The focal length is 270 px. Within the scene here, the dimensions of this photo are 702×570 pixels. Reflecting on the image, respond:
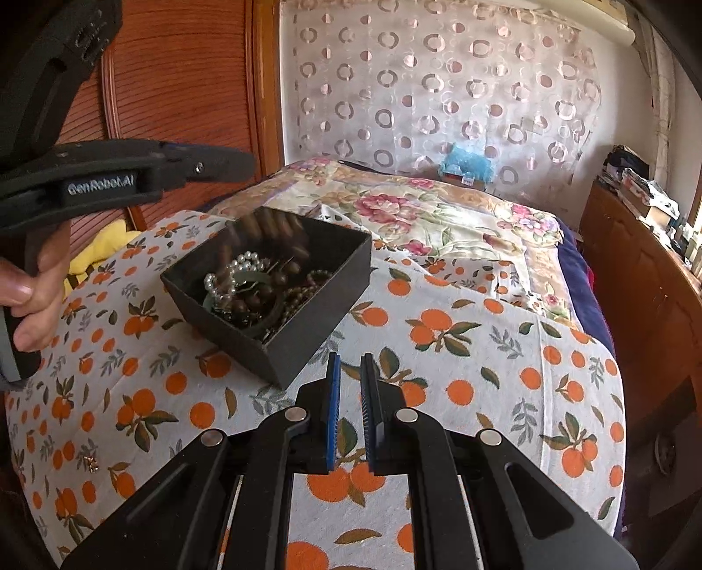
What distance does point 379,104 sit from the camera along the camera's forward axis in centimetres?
158.6

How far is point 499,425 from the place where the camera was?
151 millimetres

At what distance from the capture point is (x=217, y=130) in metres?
0.897

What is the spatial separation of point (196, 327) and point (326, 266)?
130mm

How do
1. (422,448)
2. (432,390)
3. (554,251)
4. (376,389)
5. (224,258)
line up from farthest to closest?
1. (554,251)
2. (224,258)
3. (432,390)
4. (376,389)
5. (422,448)

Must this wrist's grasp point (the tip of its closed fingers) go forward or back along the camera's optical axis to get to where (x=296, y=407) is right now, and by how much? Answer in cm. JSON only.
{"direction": "back", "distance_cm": 4.8}

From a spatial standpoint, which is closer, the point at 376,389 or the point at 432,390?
the point at 376,389

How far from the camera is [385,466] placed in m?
0.068

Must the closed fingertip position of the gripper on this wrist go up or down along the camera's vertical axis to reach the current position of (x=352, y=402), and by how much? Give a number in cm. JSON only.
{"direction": "down", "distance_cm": 3.5}

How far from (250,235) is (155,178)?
0.617 feet

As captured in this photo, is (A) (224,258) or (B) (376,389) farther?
(A) (224,258)

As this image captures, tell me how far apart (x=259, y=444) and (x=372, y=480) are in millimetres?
104

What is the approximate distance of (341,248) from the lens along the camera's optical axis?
0.758ft

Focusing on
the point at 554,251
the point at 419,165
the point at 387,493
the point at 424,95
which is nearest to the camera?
the point at 387,493

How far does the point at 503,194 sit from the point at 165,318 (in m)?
2.053

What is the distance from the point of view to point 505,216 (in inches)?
40.06

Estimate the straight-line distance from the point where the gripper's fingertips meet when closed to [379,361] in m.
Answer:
0.070

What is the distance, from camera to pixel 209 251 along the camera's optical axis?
0.719 feet

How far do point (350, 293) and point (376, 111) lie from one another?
77.30 inches

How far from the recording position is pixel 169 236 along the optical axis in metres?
0.340

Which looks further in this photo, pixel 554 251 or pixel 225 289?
pixel 554 251

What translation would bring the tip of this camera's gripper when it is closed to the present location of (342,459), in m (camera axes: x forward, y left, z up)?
(0.013, 0.005, -0.063)

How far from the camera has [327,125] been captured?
6.028 feet

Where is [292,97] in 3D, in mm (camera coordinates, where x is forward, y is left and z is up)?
(1739, 467, 1622)

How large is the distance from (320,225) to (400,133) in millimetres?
1880

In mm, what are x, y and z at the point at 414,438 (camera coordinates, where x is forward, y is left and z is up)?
(71, -19, -43)

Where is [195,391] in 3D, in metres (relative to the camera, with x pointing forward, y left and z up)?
(0.171, 0.117, -0.072)
